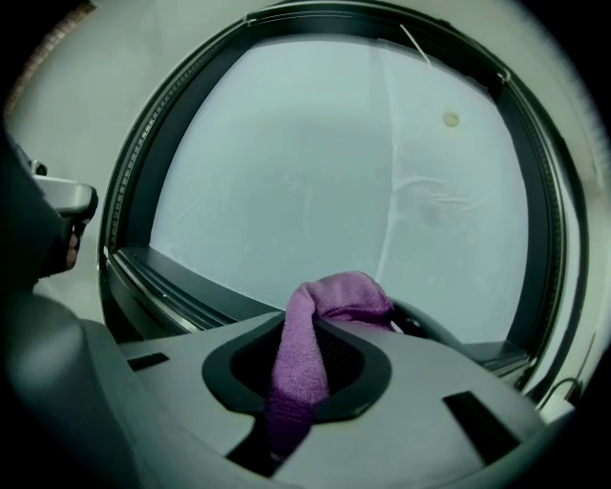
please estimate depth for the spot at pixel (256, 162) around 7.2 inches
What is the depth value of the spot at pixel (377, 299)? around 4.0 inches
Looking at this photo, what's the depth of the spot at pixel (279, 294)? around 6.8 inches
Looking at this photo, what's the depth of the spot at pixel (332, 213)? around 6.6 inches
How far off is the spot at pixel (426, 207) from whoever took this picture? around 6.0 inches
